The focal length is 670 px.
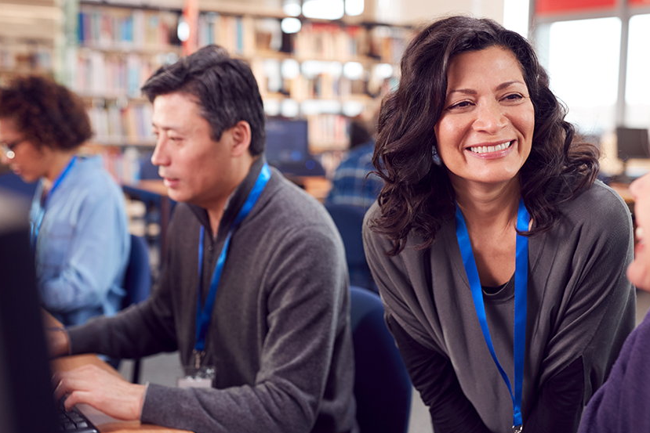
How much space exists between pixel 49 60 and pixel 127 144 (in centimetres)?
851

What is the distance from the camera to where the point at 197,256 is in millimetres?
1642

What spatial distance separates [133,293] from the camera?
88.3 inches

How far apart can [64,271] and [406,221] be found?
1250mm

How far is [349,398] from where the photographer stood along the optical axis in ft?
4.68

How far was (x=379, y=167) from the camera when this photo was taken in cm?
144

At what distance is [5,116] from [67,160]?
258 mm

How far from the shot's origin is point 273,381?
126cm

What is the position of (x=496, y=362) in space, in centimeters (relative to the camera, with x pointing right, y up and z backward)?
(34, -29, -134)

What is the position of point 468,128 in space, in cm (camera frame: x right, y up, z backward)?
(28, 17, -132)

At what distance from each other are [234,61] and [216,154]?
0.78 feet

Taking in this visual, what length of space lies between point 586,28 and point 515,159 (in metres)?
6.99

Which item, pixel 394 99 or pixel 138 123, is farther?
pixel 138 123

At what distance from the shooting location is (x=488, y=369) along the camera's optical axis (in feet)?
4.44

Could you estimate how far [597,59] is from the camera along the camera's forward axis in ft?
24.1

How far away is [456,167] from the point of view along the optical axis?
1333 mm

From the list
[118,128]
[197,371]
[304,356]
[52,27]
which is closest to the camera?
[304,356]

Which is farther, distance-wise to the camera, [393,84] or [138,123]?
[138,123]

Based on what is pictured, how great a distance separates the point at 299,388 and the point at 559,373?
1.66 ft

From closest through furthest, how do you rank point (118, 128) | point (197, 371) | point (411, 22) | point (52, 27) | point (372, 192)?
point (197, 371)
point (372, 192)
point (118, 128)
point (411, 22)
point (52, 27)

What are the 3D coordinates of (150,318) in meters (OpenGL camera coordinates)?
(-0.44, -0.26, -1.74)

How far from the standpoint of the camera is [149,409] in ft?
3.87

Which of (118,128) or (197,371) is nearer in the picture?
(197,371)
